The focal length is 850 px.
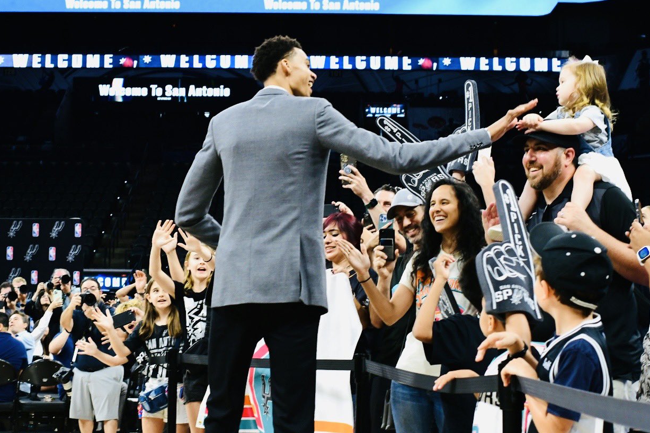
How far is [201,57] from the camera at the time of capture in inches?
783

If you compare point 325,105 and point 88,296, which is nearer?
point 325,105

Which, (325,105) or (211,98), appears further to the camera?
(211,98)

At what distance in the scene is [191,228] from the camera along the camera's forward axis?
9.11ft

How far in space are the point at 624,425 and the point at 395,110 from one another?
19.6 m

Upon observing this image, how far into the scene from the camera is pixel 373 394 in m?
4.00

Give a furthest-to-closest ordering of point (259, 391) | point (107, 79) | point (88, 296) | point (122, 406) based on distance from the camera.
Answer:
point (107, 79)
point (122, 406)
point (88, 296)
point (259, 391)

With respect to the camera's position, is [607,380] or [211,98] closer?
[607,380]

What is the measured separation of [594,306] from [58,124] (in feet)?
70.8

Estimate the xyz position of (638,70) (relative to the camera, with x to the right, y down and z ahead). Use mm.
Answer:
(7392, -3446, 20251)

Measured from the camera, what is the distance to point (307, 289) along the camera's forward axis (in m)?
2.44

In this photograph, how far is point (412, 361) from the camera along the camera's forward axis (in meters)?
3.52

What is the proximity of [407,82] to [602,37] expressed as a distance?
4951 mm

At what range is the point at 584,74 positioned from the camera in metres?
3.28

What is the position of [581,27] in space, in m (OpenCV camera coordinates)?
(6.47, -4.78, 21.64)

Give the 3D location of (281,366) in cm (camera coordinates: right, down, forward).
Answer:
(-13, 43, 246)

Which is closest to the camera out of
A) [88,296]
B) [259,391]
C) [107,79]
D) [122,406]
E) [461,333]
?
[461,333]

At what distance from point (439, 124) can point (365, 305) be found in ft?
56.3

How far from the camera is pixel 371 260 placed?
4.52 metres

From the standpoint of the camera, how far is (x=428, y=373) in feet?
11.6

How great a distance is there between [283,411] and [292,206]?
23.4 inches

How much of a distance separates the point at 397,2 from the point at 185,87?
5.74 m

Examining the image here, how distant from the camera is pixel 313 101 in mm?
2508
